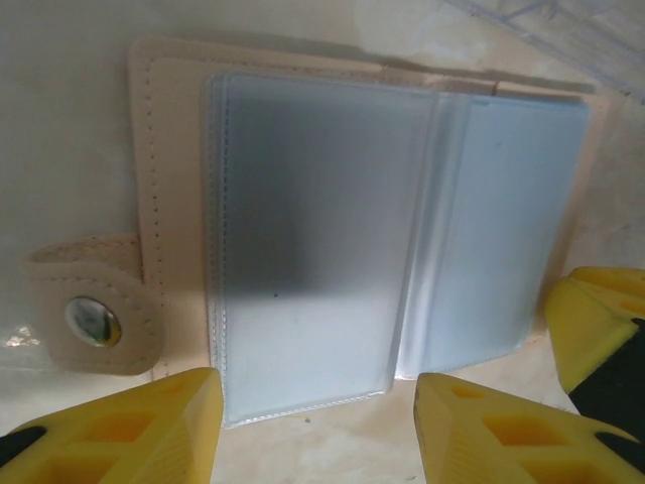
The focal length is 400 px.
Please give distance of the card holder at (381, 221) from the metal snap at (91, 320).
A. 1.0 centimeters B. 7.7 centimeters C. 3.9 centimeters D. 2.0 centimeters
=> B.
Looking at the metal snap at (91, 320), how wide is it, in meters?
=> 0.013 meters
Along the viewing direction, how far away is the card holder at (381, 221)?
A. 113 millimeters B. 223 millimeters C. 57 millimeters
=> A.
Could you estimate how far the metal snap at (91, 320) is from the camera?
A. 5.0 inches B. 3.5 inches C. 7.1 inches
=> B.
